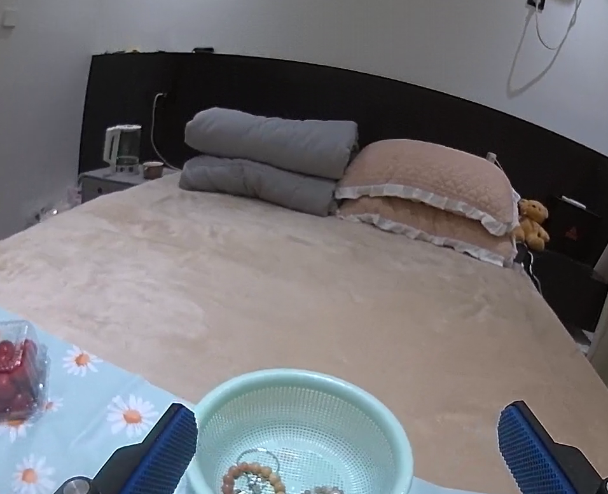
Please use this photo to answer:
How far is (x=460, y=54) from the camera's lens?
1.551 meters

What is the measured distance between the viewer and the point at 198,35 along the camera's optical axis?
1.805 meters

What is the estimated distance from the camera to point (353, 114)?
1690 mm

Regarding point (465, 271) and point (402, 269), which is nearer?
point (402, 269)

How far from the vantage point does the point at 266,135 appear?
4.548 ft

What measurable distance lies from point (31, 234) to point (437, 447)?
3.271 feet

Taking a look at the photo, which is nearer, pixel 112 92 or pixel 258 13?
pixel 258 13

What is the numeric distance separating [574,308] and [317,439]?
4.970 ft

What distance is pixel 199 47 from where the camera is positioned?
5.967 feet

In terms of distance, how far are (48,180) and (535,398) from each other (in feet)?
8.030

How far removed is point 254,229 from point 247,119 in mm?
538

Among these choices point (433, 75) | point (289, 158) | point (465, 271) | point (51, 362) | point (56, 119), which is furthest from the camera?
point (56, 119)

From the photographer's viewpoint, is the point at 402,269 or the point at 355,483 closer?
the point at 355,483

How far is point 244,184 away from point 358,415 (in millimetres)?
1150

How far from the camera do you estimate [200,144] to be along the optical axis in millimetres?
1448

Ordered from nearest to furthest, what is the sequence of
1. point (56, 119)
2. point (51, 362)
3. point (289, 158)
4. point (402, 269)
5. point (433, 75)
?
1. point (51, 362)
2. point (402, 269)
3. point (289, 158)
4. point (433, 75)
5. point (56, 119)

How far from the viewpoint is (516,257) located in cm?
130.3

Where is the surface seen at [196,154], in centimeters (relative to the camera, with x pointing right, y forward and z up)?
(-43.9, 153.5, 38.5)

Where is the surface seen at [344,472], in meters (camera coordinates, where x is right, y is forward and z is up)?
(0.040, 0.368, -0.239)

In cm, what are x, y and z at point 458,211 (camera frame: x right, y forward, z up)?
(53.7, 130.3, 13.5)

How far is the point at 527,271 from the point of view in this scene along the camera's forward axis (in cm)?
131.5

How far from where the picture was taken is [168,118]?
6.244 ft

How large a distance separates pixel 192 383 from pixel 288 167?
41.47 inches
